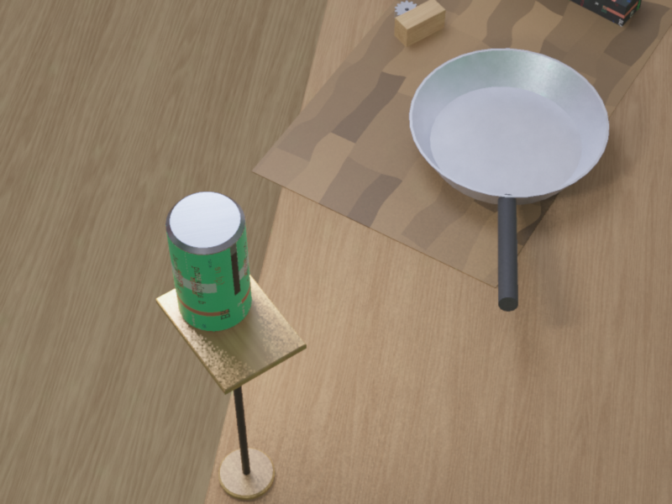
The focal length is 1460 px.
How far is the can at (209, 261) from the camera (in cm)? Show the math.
Physical size: about 6.4 cm
Edges: (172, 265), (248, 257)
Size in pixels = sqrt((248 - 172)^2 + (265 - 257)^2) = 76 px
Distance from the camera = focal length * physical size / size in pixels = 1460 * 6.4 / 76 = 122.9 cm
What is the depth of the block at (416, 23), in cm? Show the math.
Physical size: about 7.1 cm
Edges: (395, 34), (444, 10)
Size in pixels = sqrt((444 - 395)^2 + (34 - 10)^2) = 55 px
Distance from the camera = focal length * physical size / size in pixels = 1460 * 7.1 / 55 = 188.5 cm
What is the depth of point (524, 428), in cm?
155.5
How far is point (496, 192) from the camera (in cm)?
174.1
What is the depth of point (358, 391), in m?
1.583
